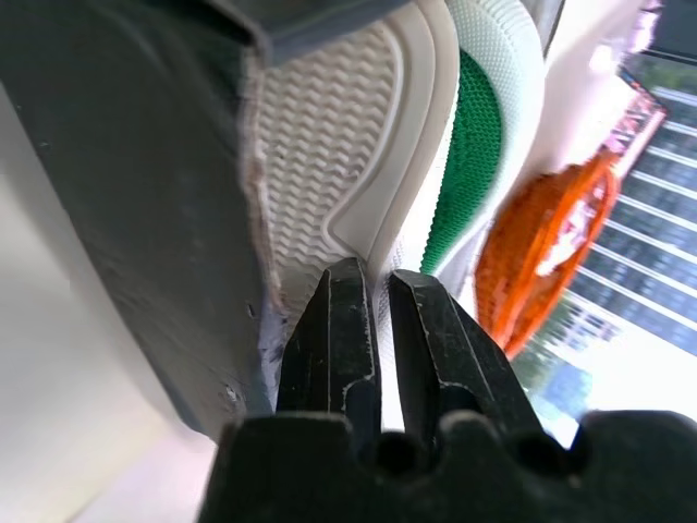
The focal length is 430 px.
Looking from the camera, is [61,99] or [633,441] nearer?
[633,441]

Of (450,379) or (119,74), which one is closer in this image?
(450,379)

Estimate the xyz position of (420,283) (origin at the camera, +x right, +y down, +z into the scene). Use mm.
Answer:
(16, 5, 87)

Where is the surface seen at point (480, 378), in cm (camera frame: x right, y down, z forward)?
(2.1, 1.8, 6.5)

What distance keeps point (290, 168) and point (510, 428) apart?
6.1cm

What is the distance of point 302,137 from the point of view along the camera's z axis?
83 mm

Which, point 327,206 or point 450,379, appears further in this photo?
point 327,206

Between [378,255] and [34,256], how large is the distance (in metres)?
0.085

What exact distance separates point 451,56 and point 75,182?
0.299 feet

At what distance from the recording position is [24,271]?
10.5 cm

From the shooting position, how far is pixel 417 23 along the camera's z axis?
0.073m

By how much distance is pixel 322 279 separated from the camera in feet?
0.280

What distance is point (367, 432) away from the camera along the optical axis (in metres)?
0.064

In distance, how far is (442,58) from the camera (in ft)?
0.249

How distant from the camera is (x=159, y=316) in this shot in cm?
12.9

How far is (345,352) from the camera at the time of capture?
67 millimetres

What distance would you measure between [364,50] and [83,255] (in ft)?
0.302

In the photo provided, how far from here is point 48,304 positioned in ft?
0.377

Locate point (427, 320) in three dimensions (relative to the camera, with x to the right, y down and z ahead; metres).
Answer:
(0.015, 0.010, 0.074)

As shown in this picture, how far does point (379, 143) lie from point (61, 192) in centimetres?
8.1

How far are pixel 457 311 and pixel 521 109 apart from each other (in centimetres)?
7.5
